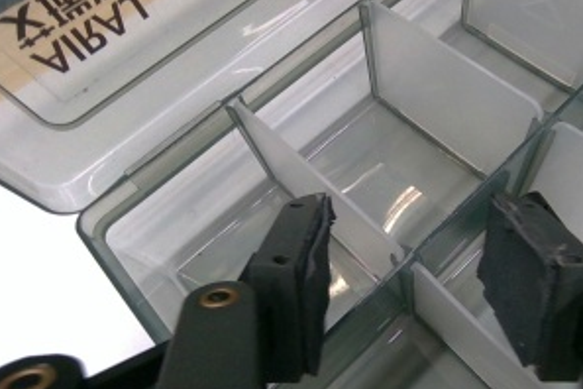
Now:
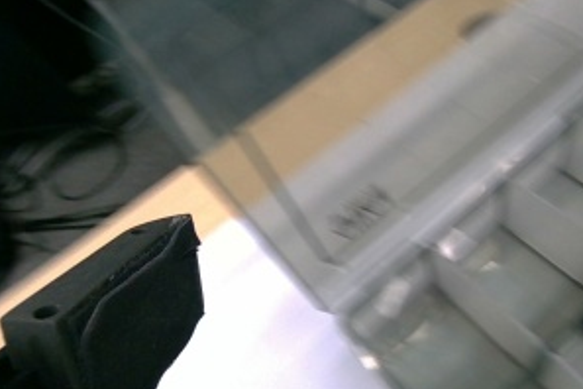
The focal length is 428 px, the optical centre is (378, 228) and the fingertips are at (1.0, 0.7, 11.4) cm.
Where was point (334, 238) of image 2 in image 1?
[21, 65]
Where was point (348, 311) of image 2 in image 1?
[85, 204]
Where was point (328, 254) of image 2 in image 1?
[23, 102]
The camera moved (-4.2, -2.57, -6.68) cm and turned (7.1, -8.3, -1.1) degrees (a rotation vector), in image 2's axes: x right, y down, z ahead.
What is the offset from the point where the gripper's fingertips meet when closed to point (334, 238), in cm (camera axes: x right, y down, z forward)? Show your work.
Same point in image 1: (21, 65)
Lens distortion: small
With the camera's turn undone = (21, 65) rotated by (-7.1, 8.3, 1.1) degrees = (128, 131)
Parallax in x = 128 - 334 = -206 px
Pixels from centre = 128 - 378 = -250 px
Depth = (focal length * move right - pixels from centre * move ahead) / parallax = (428 * (-4.2) - (-250) * (-6.68)) / (-206) = (-1797.6 - 1670) / (-206) = -3467.6 / (-206) = 16.8 cm
Right of the camera = (x - centre x) * depth / focal length = (334 - 378) * 16.8 / 428 = -1.7 cm
Down from the camera = (y - centre y) * depth / focal length = (238 - 228) * 16.8 / 428 = 0.4 cm
Offset = (right, down, depth) - fingertips = (-1.7, 0.4, 16.8) - (1.0, 0.7, 11.4) = (-2.7, -0.3, 5.4) cm
Between the fingers? no
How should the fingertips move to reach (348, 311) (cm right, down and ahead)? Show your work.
Same point in image 1: (85, 204)
Lens distortion: small
With the camera's turn undone = (85, 204) rotated by (-7.1, 8.3, 1.1) degrees = (168, 252)
Parallax in x = 168 - 348 = -180 px
Pixels from centre = 168 - 378 = -210 px
Depth = (focal length * move right - pixels from centre * move ahead) / parallax = (428 * (-4.2) - (-210) * (-6.68)) / (-180) = (-1797.6 - 1402.8) / (-180) = -3200.4 / (-180) = 17.8 cm
Right of the camera = (x - centre x) * depth / focal length = (348 - 378) * 17.8 / 428 = -1.2 cm
Down from the camera = (y - centre y) * depth / focal length = (311 - 228) * 17.8 / 428 = 3.5 cm
Offset = (right, down, depth) - fingertips = (-1.2, 3.5, 17.8) - (1.0, 0.7, 11.4) = (-2.2, 2.8, 6.4) cm
Between the fingers? no
